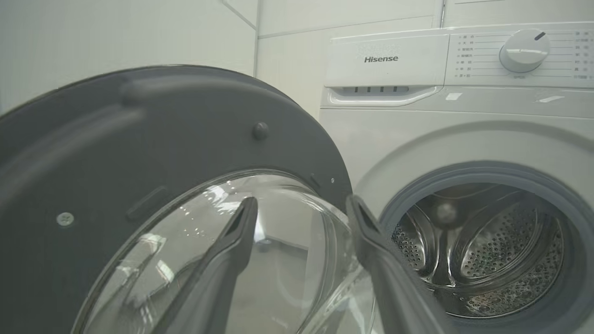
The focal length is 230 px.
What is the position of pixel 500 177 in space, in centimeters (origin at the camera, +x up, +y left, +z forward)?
(-1.6, -30.1, 32.8)

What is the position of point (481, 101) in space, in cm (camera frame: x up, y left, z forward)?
(9.4, -26.4, 32.3)

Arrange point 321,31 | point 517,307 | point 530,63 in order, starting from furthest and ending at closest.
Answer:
point 321,31 → point 517,307 → point 530,63

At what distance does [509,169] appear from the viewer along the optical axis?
0.321 meters

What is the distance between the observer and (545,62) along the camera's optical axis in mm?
291

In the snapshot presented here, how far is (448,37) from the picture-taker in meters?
0.311

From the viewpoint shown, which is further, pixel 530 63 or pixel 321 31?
pixel 321 31

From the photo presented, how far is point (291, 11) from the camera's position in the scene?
0.830 meters

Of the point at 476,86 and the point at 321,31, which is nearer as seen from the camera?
the point at 476,86

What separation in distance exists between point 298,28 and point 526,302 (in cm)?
94.9

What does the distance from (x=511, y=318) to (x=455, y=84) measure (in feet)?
1.362

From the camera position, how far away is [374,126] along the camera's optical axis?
36.8cm

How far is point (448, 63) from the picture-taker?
317 millimetres

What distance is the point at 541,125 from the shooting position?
296 millimetres

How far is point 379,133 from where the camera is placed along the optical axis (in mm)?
371

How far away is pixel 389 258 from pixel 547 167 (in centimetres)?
40.5

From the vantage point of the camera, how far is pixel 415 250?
685 mm

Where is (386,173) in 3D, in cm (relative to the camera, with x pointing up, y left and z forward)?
(-1.2, -15.9, 40.7)

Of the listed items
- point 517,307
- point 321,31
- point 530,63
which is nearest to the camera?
point 530,63

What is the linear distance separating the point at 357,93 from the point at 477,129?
182 mm

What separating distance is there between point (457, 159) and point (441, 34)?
18.4 cm

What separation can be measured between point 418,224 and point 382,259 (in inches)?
29.36

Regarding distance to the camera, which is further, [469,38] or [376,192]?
[376,192]
